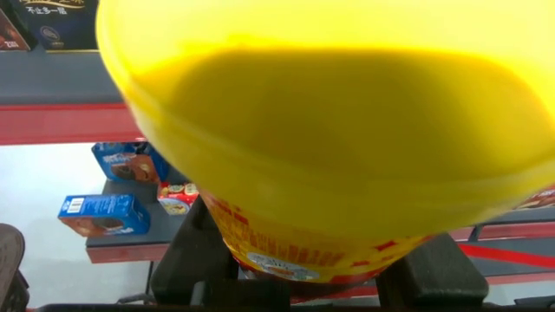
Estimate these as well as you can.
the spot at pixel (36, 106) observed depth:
10.0in.
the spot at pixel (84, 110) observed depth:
10.2in.
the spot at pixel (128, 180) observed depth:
25.8in.
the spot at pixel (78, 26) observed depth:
11.2in.
